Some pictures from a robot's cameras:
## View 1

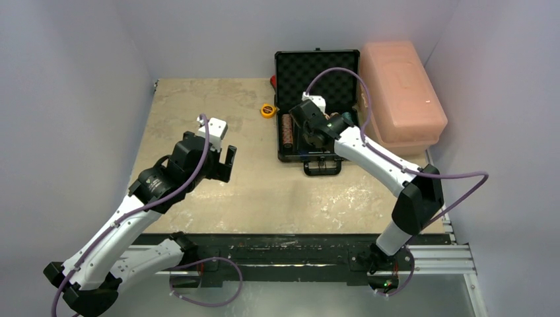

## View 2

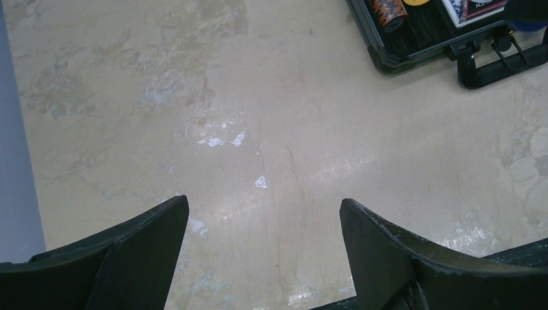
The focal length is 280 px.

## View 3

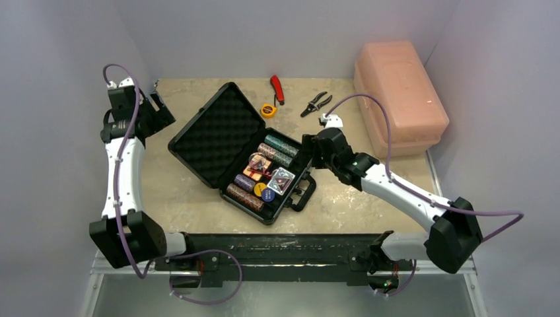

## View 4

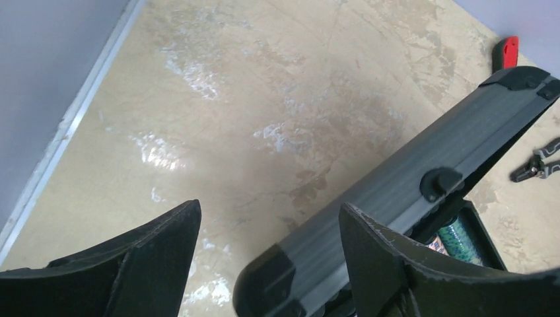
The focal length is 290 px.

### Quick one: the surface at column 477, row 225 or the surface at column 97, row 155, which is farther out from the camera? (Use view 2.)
the surface at column 97, row 155

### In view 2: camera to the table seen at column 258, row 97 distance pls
0.411 metres

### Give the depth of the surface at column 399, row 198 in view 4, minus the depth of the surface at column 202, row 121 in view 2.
-0.216 metres

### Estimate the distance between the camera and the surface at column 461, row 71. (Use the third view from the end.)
0.361 metres

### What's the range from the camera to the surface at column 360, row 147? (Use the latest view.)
0.422 metres

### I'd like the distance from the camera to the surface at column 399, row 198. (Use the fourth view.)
0.198 metres

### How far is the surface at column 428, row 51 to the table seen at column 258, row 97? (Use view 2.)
0.230 metres

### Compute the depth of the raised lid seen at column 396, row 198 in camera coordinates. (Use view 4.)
0.198 metres

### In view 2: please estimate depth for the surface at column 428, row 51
0.346 metres

